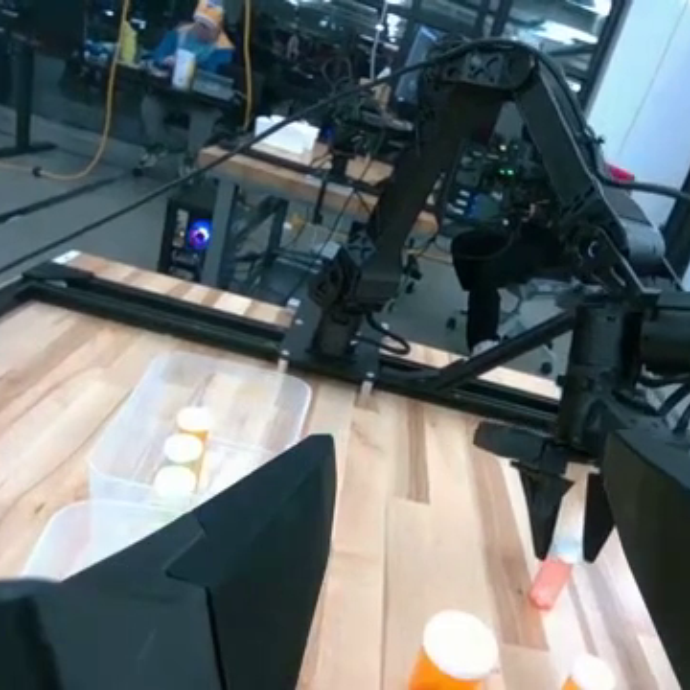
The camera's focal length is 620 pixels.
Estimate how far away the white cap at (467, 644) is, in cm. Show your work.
Real span ≈ 4.8 cm
Edges: (422, 644), (497, 644)
Span in the image = 497 - 422 = 75 px
Distance = focal length · real span / span in the image = 620 · 4.8 / 75 = 39.7 cm
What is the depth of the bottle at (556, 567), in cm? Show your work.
Real span ≈ 6.2 cm
Edges: (538, 605), (571, 540)
Span in the image = √((571 - 538)² + (605 - 540)²) = 73 px
Distance = focal length · real span / span in the image = 620 · 6.2 / 73 = 52.7 cm
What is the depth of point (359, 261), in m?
0.721
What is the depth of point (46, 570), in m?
0.411
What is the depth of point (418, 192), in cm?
68.4
